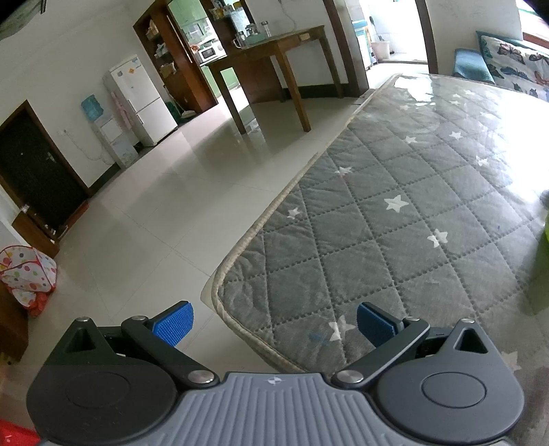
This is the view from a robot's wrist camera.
**Say the depth of the table cover at (412,206).
(a) 0.1 m
(b) 0.2 m**
b

**Find the depth of the surface at (432,216).
(a) 1.0 m
(b) 0.6 m
(c) 0.2 m
(d) 0.4 m**
c

**How do the white fridge at (141,100) and the wooden table at (271,51) compare, which is closer to the camera?
(a) the wooden table
(b) the white fridge**
a

**Let me know the depth of the surface at (199,76).
(a) 5.5 m
(b) 3.4 m**
b

**What's the z-distance of the surface at (165,172) from the camera?
(a) 1.3 m
(b) 4.5 m
(c) 0.7 m
(d) 2.4 m**
d

**Tell me the distance between the camera and the surface at (176,153).
(a) 4.6 m
(b) 2.7 m**
b

**Estimate the real-world distance between the white fridge at (141,100) and the wooden table at (271,51).
(a) 4.3 m
(b) 2.6 m**
b

**Quick sanity check: the surface at (300,103) more than 1 m out from the camera?
(a) No
(b) Yes**
b

